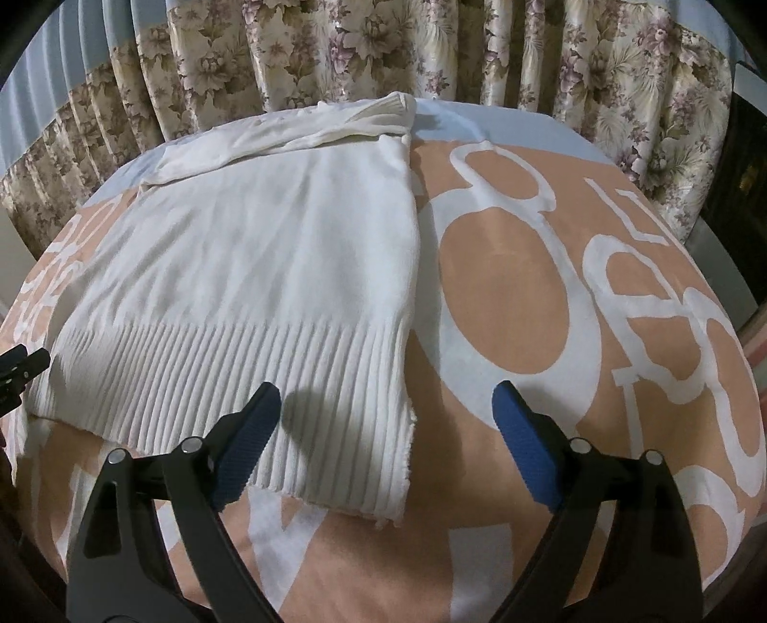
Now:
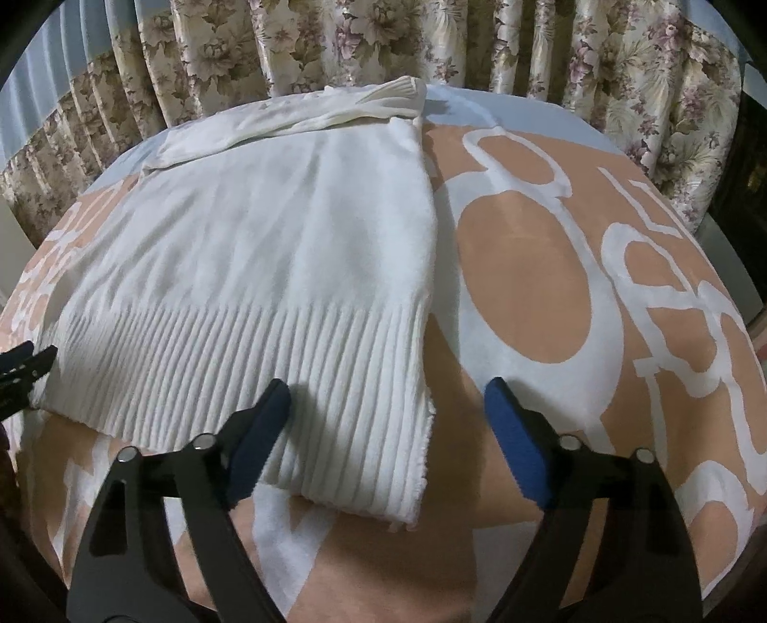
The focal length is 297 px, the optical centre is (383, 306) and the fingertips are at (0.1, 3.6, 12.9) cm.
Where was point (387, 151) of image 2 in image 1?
[375, 170]
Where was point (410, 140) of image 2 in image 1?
[398, 158]
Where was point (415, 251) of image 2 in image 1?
[398, 272]
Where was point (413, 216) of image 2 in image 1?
[398, 237]
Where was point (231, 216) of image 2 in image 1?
[228, 235]
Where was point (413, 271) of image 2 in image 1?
[396, 291]
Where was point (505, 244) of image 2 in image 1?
[486, 261]
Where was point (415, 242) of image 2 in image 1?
[399, 263]
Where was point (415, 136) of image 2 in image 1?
[403, 155]
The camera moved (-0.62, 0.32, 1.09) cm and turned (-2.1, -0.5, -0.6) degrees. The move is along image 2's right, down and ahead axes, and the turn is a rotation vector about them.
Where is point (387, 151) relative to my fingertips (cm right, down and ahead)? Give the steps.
Same point in image 1: (375, 170)
Lens distortion: too large to triangulate
Depth ~ 22.9 cm
Right of the camera ~ 0.3 cm
Down from the camera ~ -13.3 cm
Offset = (right, down, depth) - fingertips = (0.3, -13.3, 22.9) - (0.1, 3.6, 12.9) = (0.2, -16.9, 10.0) cm
Is that point where the fingertips would close? no
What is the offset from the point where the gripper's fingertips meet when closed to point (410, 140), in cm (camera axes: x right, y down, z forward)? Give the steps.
Same point in image 1: (398, 158)
Lens distortion: too large to triangulate
Depth ~ 23.1 cm
Right of the camera ~ 2.4 cm
Down from the camera ~ -14.6 cm
Offset = (right, down, depth) - fingertips = (2.4, -14.6, 23.1) - (0.1, 3.6, 12.9) = (2.3, -18.2, 10.2) cm
Is that point where the fingertips would close? no
